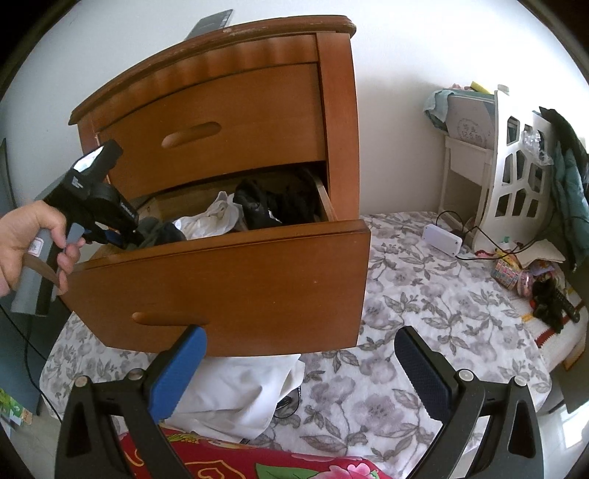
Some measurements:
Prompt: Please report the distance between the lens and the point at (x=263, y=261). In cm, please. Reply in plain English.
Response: In camera coordinates, the point at (x=263, y=261) has a depth of 15.9 cm.

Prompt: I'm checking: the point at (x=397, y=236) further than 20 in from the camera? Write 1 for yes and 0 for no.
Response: 1

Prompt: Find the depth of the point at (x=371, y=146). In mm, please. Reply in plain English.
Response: From where the picture was taken, the point at (x=371, y=146) is about 619 mm away.

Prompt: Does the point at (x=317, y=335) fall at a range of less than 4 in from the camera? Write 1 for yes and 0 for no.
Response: 0

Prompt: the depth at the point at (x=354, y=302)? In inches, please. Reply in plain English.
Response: From the lens, the point at (x=354, y=302) is about 7.3 in away.

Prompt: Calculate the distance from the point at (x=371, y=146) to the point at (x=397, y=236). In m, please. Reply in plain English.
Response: From the point at (x=371, y=146) to the point at (x=397, y=236) it is 0.294 m.

